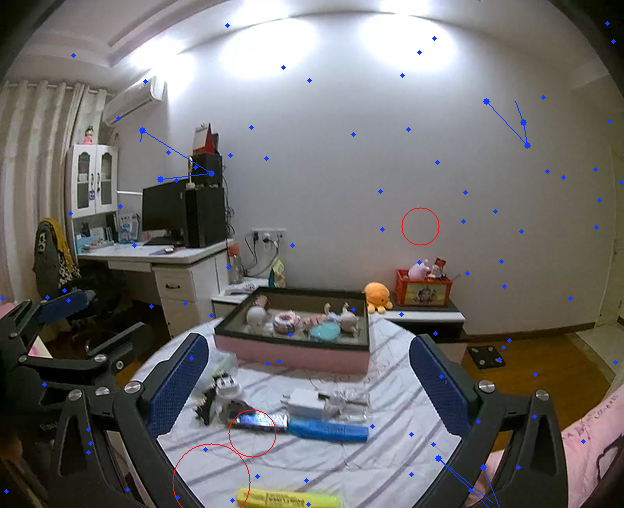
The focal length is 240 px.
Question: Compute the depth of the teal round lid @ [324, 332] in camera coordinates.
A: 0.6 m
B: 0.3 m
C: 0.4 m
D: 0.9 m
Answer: C

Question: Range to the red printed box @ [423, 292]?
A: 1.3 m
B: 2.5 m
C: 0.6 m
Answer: A

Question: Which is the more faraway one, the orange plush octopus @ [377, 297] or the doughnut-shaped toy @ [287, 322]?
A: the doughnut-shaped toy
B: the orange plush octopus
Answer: B

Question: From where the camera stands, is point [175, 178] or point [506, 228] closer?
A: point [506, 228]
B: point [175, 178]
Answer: A

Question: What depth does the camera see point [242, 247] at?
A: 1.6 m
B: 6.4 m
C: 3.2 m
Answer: A

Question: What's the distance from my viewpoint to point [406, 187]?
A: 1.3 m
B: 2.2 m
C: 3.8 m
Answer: A

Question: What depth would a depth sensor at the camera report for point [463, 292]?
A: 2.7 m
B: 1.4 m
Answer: B

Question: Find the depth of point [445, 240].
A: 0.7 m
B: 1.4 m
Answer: B

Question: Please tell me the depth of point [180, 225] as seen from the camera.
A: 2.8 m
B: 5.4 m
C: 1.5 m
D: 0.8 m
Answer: C

